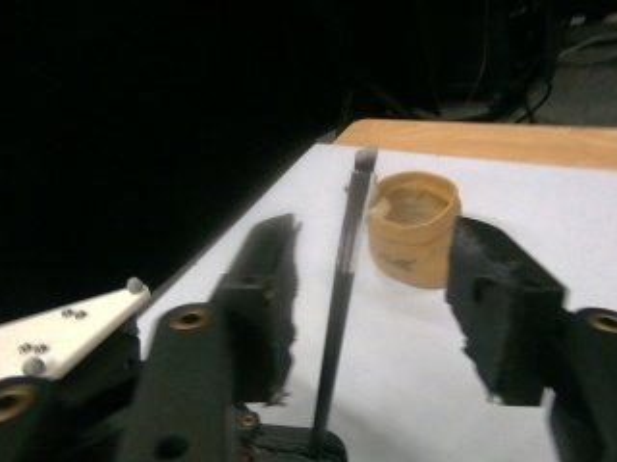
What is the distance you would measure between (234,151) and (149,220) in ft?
1.139

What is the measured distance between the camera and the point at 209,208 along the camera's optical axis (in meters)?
1.399

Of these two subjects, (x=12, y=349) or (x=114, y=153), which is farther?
(x=114, y=153)

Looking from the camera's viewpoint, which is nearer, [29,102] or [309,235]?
[309,235]

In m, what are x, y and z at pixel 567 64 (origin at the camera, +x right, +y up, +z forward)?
(1.058, 0.680, 1.639)

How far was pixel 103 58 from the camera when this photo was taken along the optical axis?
1.046 metres

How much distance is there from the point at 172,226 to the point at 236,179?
26.0 centimetres

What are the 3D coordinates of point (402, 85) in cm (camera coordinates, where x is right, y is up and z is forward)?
(35.8, 55.4, 157.5)

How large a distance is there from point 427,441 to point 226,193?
4.041 feet

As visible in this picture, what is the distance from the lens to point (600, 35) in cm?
167.8

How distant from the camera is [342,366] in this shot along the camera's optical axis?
0.334 meters

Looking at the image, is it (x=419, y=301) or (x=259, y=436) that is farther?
(x=419, y=301)

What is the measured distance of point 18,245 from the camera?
1049 millimetres

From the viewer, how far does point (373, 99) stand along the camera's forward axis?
1.525 m

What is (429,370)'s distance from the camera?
303 mm

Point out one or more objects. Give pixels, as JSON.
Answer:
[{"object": "thin black rod", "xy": [340, 307]}, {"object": "tan cup", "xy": [413, 226]}]

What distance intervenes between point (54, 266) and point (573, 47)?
205.5cm

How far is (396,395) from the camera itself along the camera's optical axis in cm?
29.9
